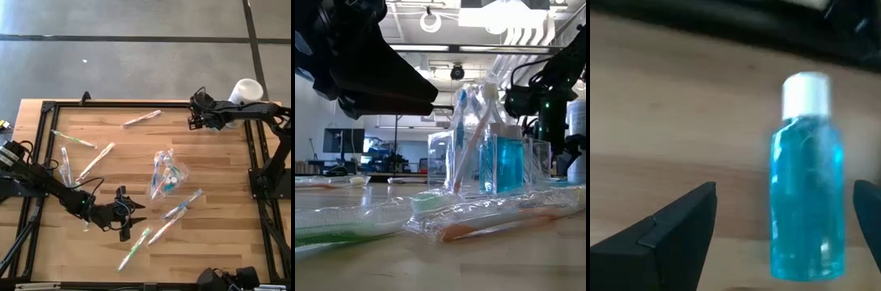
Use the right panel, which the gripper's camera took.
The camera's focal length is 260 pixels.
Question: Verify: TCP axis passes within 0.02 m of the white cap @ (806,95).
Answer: No

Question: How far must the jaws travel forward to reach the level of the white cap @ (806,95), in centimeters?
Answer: The white cap @ (806,95): 1.3 cm.

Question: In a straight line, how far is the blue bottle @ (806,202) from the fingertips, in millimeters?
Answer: Around 9 mm to the blue bottle @ (806,202).

